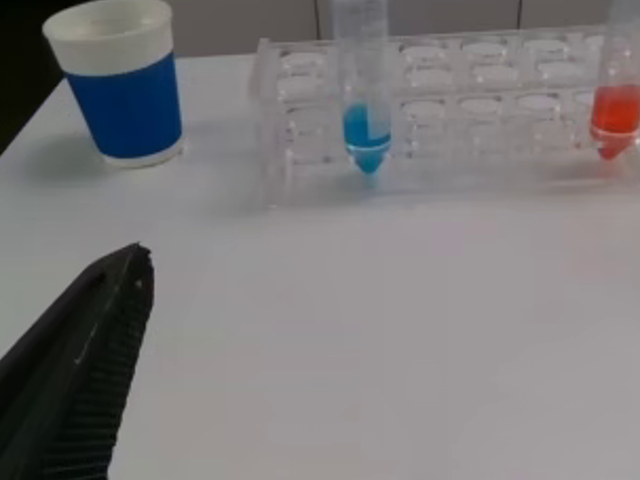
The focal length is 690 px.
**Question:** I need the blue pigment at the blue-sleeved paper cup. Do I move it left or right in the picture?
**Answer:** Left

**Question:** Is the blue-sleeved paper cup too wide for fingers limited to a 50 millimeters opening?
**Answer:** Yes

